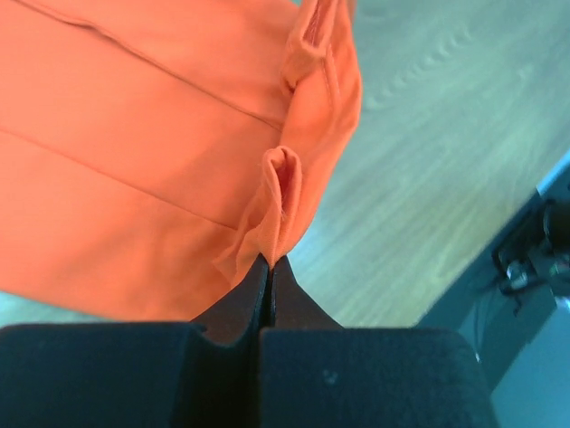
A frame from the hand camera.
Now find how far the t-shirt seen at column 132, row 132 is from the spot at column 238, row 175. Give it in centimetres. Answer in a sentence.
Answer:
In the real scene, the spot at column 238, row 175 and the t-shirt seen at column 132, row 132 are separated by 7 centimetres, point to point.
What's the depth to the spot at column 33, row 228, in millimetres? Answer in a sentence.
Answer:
The distance between the lens and the spot at column 33, row 228 is 200 millimetres.
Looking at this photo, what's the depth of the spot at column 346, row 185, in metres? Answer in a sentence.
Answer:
From the viewpoint of this photo, the spot at column 346, row 185 is 0.29 metres away.
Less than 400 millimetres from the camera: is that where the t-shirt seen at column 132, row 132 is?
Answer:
Yes.
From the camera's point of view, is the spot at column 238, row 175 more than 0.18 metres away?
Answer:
Yes.
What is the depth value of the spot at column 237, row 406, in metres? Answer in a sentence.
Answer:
The camera is separated from the spot at column 237, row 406 by 0.06 metres.
